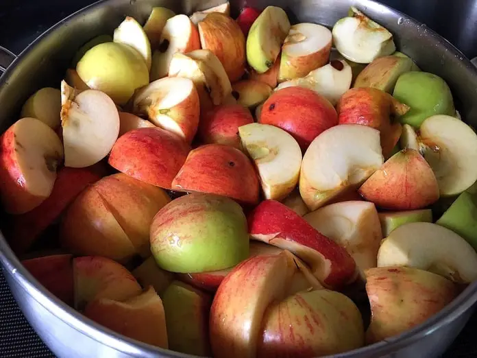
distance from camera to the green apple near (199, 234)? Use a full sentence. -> From the lens, the green apple near (199, 234) is about 50.3 cm away.
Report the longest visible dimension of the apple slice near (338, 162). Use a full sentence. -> Measured end to end, the apple slice near (338, 162) is approximately 7.0 cm.
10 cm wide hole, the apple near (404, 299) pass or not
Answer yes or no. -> Yes
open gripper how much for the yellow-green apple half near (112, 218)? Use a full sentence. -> The yellow-green apple half near (112, 218) has a width of 7.6 cm.
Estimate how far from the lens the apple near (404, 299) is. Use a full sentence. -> The depth at the apple near (404, 299) is 47.4 cm.
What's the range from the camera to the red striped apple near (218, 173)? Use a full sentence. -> The range from the camera to the red striped apple near (218, 173) is 53.3 cm.
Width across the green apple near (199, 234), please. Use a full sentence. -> The span of the green apple near (199, 234) from edge to edge is 6.2 cm.
